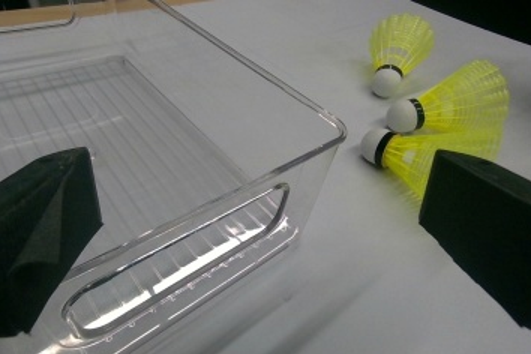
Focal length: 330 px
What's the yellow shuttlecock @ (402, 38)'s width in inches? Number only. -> 2.7
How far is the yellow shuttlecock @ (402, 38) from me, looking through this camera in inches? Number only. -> 12.4
